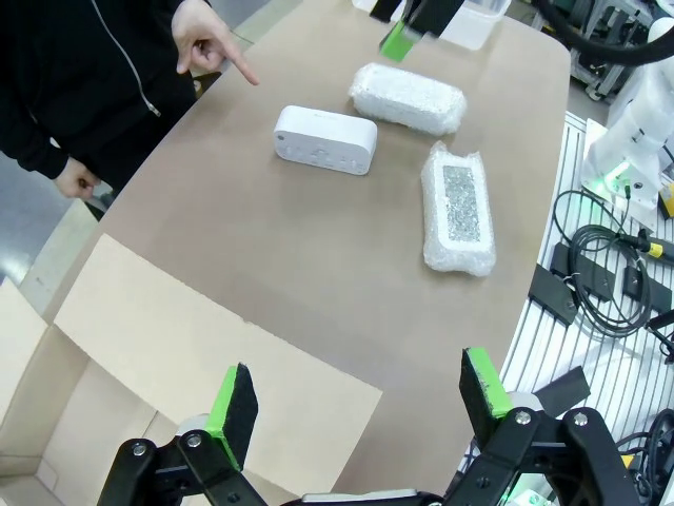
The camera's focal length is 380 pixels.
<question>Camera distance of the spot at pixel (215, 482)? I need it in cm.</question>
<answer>7.6</answer>
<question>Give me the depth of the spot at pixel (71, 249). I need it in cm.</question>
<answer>143.3</answer>
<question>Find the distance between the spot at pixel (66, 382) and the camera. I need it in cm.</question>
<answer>40.0</answer>
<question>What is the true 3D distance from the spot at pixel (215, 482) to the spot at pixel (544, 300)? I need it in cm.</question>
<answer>66.6</answer>
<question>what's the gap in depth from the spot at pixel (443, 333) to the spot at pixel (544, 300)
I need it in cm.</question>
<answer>15.2</answer>
